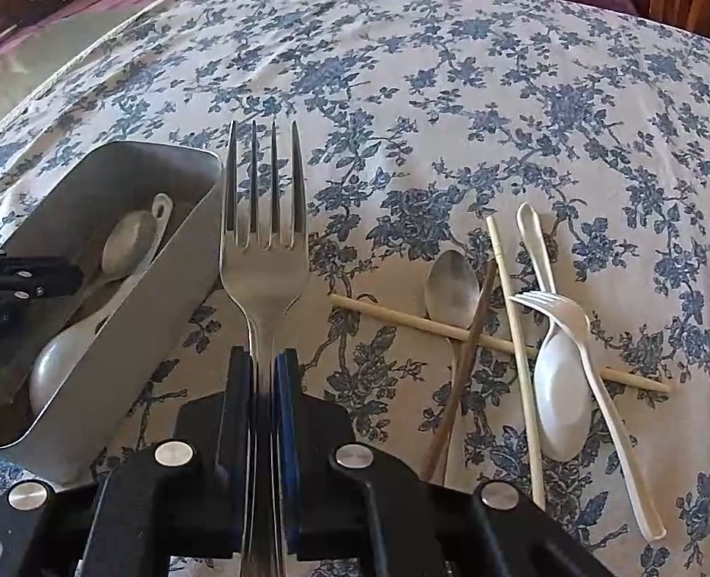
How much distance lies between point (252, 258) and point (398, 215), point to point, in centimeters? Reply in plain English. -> The segment joining point (252, 258) and point (398, 215) has a length of 15.7 cm.
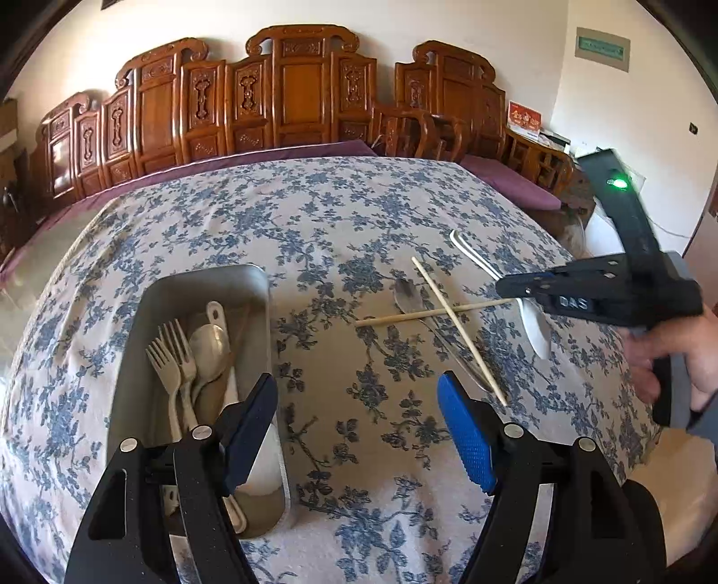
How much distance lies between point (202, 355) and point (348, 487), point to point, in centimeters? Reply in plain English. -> The segment joining point (202, 355) and point (348, 487) has a length of 15.3 cm.
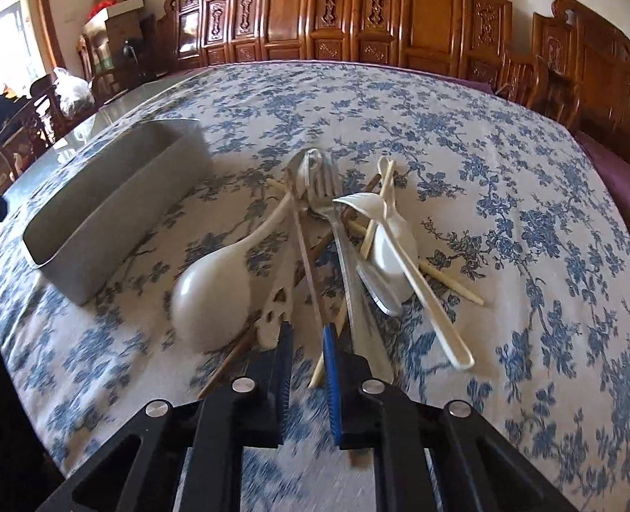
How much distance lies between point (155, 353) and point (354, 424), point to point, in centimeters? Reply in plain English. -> The segment joining point (155, 353) and point (354, 424) has a length of 14.0 cm.
